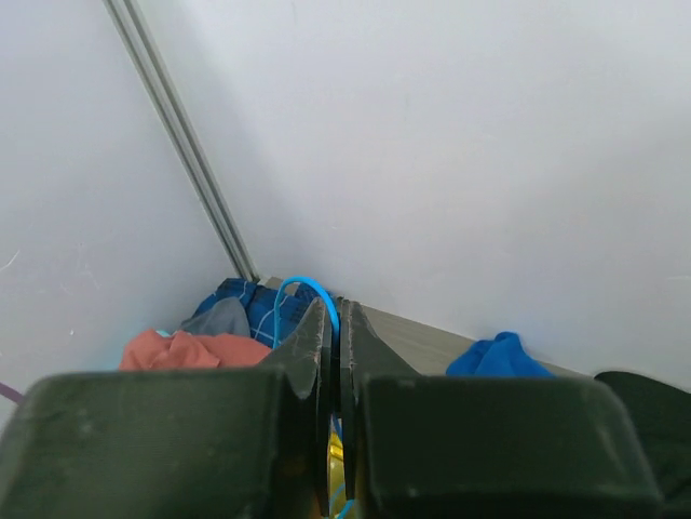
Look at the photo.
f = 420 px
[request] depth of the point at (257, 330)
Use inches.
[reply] 27.3 in
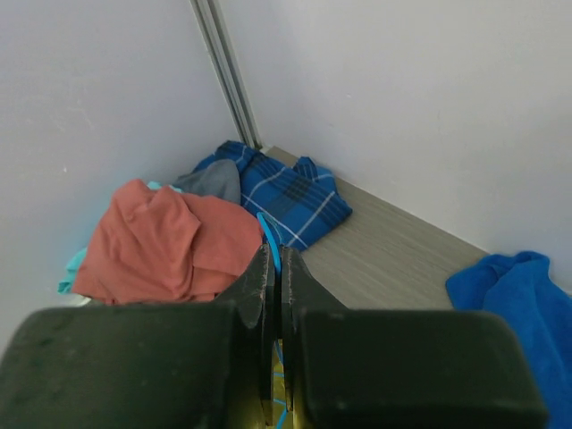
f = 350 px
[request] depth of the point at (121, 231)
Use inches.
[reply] 18.1 in
